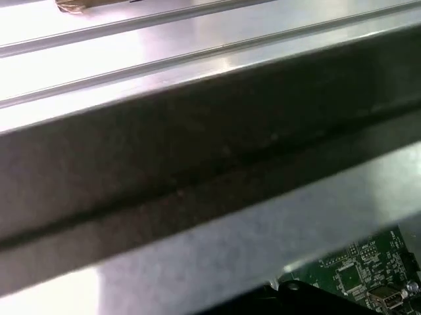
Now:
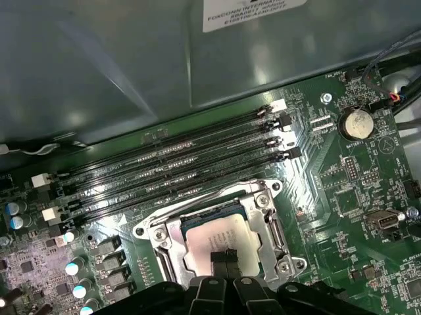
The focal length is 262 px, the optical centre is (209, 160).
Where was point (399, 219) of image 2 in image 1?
[403, 297]
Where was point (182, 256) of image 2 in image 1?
out of view
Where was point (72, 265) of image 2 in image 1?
out of view
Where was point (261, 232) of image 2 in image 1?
out of view
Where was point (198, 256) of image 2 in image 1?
out of view
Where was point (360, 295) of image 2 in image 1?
out of view
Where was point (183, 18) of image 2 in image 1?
moved
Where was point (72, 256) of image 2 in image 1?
out of view
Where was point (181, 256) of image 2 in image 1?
out of view
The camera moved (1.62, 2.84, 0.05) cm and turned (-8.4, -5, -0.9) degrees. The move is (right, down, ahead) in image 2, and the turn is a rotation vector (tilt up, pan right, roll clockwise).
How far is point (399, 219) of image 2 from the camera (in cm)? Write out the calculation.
Same point in image 1: (403, 297)
Lens distortion: small
Without the rotation = (403, 297) rotated by (8.4, 5, 0.9) degrees = (424, 262)
Parallax in y = 262 − 219 = 43 px
Pixels from centre = 262 − 160 = 102 px
Depth = (focal length × move down − pixels from centre × move ahead) / parallax = (262 × 2.84 − 102 × 0.05) / 43 = (744.08 − 5.1) / 43 = 738.98 / 43 = 17.2 cm
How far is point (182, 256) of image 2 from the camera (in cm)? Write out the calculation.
Same point in image 1: out of view, so can't triangulate
Depth by eye ≈ 16.5 cm
